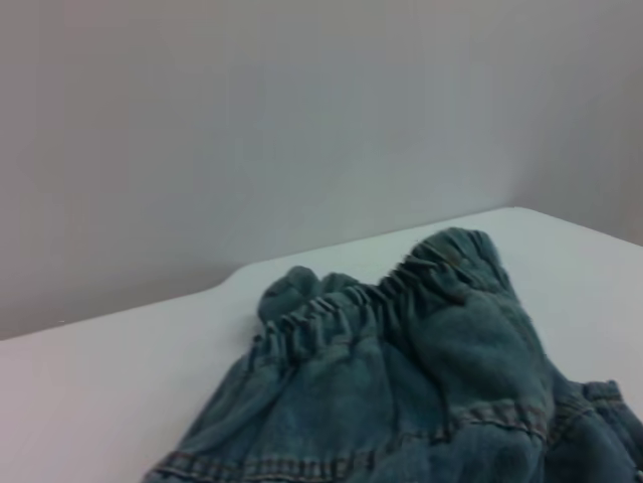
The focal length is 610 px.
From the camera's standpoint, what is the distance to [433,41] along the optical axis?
20.76 inches

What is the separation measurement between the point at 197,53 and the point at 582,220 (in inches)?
25.15

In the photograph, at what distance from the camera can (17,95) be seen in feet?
1.10

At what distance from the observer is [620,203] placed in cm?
90.3

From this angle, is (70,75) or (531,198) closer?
(70,75)

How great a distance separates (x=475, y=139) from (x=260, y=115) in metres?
0.27

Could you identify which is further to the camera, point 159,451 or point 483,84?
point 483,84

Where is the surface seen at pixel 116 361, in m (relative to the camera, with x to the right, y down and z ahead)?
(-0.120, 0.070, 0.370)

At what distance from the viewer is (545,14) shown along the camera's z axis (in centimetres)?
61.3

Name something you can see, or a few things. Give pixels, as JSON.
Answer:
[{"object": "puckered waist", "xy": [352, 307]}]

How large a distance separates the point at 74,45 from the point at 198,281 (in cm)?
18.9

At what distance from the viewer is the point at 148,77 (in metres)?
0.38

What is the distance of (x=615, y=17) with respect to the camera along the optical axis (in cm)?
69.5

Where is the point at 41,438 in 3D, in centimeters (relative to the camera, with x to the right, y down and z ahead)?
(-13.4, 9.5, 30.2)

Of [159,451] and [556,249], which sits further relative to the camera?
[556,249]

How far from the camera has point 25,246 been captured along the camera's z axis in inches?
14.56

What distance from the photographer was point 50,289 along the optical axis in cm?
39.1

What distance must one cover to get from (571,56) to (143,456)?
1.976 ft
